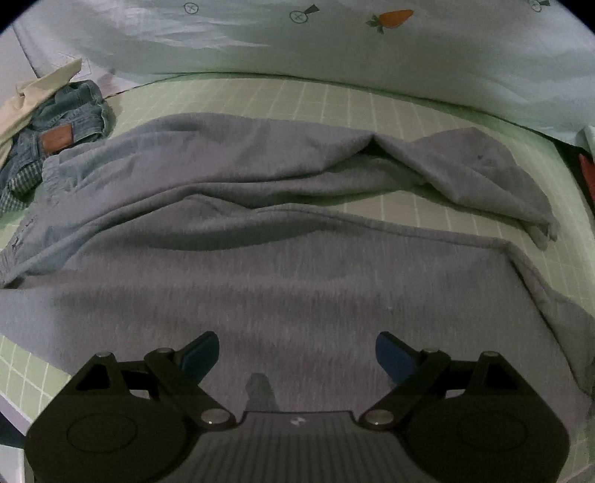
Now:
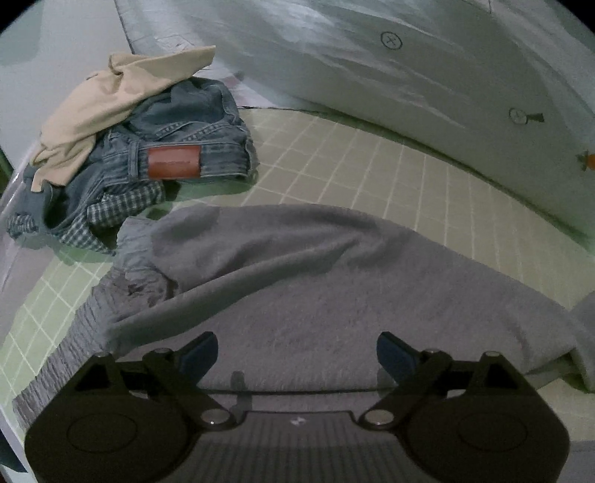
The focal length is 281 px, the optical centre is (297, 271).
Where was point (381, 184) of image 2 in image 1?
[196, 108]
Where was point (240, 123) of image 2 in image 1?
[102, 102]
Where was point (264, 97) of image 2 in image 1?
[131, 81]
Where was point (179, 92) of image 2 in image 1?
[59, 95]
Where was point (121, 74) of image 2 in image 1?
[23, 95]
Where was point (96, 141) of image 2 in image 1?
[13, 142]
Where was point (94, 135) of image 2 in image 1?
[11, 138]
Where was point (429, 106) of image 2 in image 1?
[232, 41]
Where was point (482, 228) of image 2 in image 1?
[283, 110]
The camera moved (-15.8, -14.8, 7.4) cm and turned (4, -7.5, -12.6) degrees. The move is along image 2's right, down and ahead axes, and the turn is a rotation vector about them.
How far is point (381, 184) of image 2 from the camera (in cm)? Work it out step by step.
In image 1: (196, 108)
Lens distortion: too large to triangulate
Depth ≈ 32.8 cm
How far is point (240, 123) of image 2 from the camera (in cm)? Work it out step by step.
In image 1: (102, 102)
Lens distortion: too large to triangulate
Depth ≈ 33.2 cm
